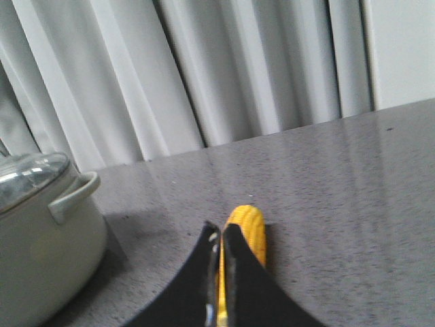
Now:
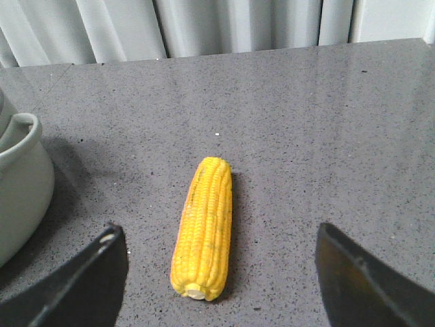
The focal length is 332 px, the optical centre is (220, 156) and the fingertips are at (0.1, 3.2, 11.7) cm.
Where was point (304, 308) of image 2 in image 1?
out of view
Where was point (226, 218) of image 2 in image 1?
[259, 253]
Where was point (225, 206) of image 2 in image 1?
[257, 243]
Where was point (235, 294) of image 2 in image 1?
out of view
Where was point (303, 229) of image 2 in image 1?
[343, 264]
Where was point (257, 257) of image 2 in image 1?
[296, 295]
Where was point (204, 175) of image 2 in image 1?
[236, 218]
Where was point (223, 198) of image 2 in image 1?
[254, 236]
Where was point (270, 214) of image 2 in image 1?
[307, 255]
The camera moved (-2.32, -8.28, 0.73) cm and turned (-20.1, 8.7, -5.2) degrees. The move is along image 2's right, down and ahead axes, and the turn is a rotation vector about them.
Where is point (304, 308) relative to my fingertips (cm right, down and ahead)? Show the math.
Same point in image 1: out of view, so can't triangulate
Depth by eye ≈ 28.7 cm
Right of the camera ≈ 7.2 cm
Down from the camera ≈ 13.0 cm
From the fingertips = (right, down, depth) - fingertips = (7.2, 13.0, 28.7) - (0.1, 3.2, 11.7) = (7.1, 9.8, 17.0) cm
Is that point where the fingertips would close? no
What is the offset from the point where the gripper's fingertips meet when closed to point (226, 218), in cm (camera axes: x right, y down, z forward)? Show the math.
Same point in image 1: (259, 253)
Lens distortion: small
With the camera's turn undone = (259, 253) rotated by (20.1, -8.7, 5.2) degrees = (204, 134)
Shift in y = 134 - 218 = -84 px
Pixels from centre = 134 - 156 = -22 px
Depth = (focal length * move down - pixels from centre * move ahead) / shift = (332 * (-8.28) - (-22) * 0.73) / (-84) = (-2748.96 - (-16.06)) / (-84) = -2732.9 / (-84) = 32.5 cm
Right of the camera = (x - centre x) * depth / focal length = (226 - 220) * 32.5 / 332 = 0.6 cm
Down from the camera = (y - centre y) * depth / focal length = (218 - 156) * 32.5 / 332 = 6.1 cm
From the fingertips = (right, down, depth) - fingertips = (0.6, 6.1, 32.5) - (0.1, 3.2, 11.7) = (0.5, 2.9, 20.8) cm
Is that point where the fingertips would close? no
